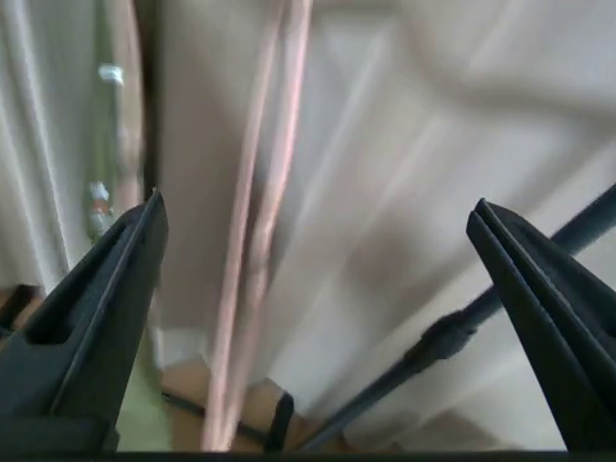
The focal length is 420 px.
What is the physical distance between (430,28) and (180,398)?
3.061 feet

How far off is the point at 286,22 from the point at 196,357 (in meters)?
0.86

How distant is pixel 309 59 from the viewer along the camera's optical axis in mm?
450

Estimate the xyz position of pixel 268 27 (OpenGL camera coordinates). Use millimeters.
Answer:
(-41, 208, -422)

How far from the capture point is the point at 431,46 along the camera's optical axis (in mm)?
433

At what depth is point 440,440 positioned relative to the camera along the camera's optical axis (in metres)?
0.92

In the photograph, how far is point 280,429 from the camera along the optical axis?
1021mm

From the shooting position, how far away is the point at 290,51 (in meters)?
0.44

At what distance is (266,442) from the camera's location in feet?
3.28

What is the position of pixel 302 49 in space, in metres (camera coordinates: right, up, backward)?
(-0.007, 0.191, -0.436)

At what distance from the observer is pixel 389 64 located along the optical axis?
1.504ft

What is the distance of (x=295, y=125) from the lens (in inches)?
20.47

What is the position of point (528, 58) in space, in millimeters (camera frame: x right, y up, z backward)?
(213, 168, -410)

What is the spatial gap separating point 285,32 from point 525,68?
0.791ft

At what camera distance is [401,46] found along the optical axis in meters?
0.44
